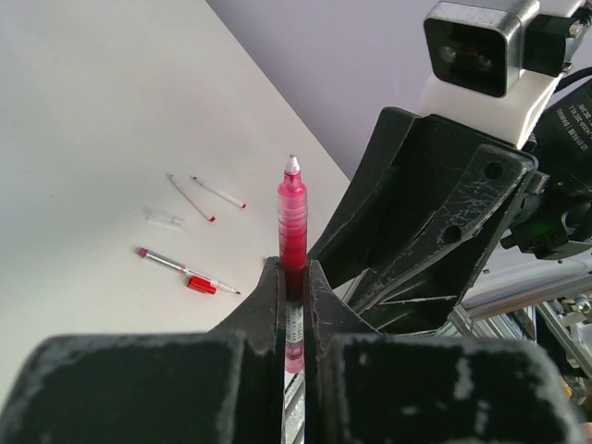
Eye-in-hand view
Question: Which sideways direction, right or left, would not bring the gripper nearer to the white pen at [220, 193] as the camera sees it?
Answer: right

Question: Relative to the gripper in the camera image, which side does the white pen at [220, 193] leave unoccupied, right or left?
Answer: right

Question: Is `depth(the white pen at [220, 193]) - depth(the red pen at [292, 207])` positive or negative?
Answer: positive

